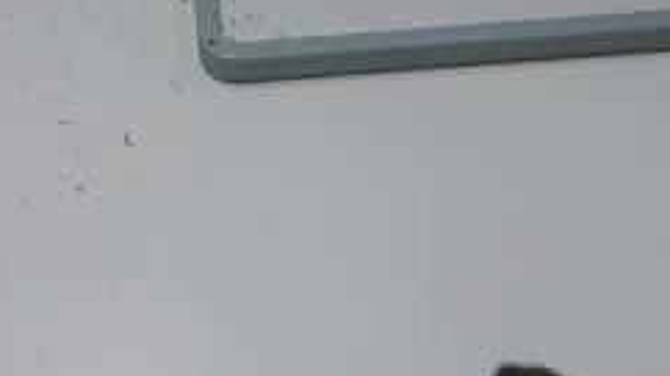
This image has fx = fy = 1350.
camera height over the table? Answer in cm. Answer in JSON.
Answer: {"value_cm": 33.6}
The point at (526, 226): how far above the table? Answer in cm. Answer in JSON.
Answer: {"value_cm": 0.0}
